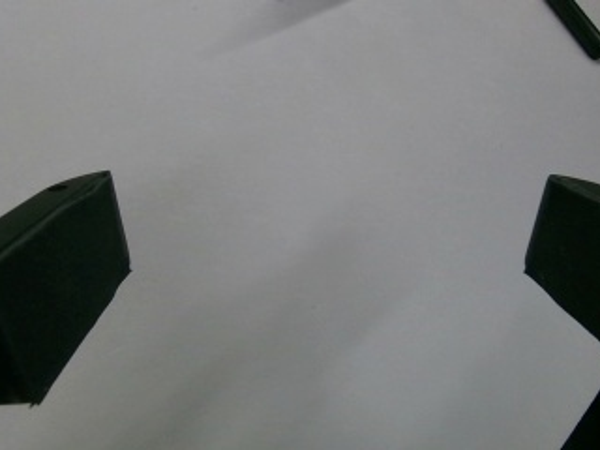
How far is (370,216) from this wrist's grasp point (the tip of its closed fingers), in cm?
9.5

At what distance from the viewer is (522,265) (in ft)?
0.636

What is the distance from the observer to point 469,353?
170 mm

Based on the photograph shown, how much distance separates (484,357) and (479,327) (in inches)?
0.50

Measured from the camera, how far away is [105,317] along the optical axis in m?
0.160

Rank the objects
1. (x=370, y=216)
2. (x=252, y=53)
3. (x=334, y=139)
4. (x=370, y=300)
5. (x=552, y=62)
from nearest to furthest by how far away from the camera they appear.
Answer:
1. (x=370, y=300)
2. (x=370, y=216)
3. (x=334, y=139)
4. (x=252, y=53)
5. (x=552, y=62)

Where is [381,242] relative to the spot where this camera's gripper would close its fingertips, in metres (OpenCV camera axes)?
(0.033, 0.013, 0.083)

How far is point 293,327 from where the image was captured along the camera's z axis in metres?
0.167

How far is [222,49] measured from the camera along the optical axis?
245 millimetres

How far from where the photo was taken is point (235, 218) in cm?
18.8

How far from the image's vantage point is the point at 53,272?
0.218 ft

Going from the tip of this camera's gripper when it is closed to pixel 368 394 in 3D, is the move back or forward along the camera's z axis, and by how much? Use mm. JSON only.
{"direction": "forward", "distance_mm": 49}

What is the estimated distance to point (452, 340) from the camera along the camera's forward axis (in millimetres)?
172

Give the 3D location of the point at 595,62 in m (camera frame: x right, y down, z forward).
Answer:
(0.210, -0.115, 0.285)

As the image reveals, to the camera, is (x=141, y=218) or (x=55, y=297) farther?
(x=141, y=218)

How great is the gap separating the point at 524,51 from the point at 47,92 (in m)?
0.300

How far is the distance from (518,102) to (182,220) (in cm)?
21.5

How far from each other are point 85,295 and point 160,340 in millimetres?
91

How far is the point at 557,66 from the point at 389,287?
0.218 metres

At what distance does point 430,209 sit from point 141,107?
0.521 feet

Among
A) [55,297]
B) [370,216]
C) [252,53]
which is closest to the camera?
[55,297]

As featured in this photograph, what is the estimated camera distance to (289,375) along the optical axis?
15.7 cm

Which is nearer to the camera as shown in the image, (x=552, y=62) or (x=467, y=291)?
(x=467, y=291)

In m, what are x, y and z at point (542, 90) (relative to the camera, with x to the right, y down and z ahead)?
(0.158, -0.087, 0.262)

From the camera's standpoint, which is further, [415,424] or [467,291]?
[467,291]

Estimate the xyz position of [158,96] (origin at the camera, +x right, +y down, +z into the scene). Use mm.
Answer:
(-76, -69, 220)

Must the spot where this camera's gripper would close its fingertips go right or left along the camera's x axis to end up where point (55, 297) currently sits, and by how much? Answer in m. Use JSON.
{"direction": "left", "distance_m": 0.046}
